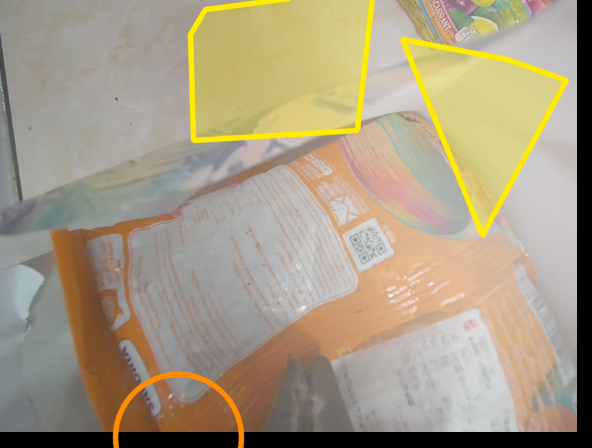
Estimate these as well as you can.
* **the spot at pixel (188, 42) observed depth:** 31.0 centimetres
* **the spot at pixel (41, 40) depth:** 33.5 centimetres
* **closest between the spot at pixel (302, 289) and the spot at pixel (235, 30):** the spot at pixel (302, 289)
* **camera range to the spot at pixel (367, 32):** 28.3 centimetres
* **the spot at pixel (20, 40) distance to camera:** 33.8 centimetres
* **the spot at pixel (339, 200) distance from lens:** 10.0 centimetres
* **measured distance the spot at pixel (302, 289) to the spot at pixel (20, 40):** 43.6 centimetres
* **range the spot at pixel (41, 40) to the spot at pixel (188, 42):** 16.8 centimetres
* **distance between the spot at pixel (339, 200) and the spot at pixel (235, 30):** 27.6 centimetres
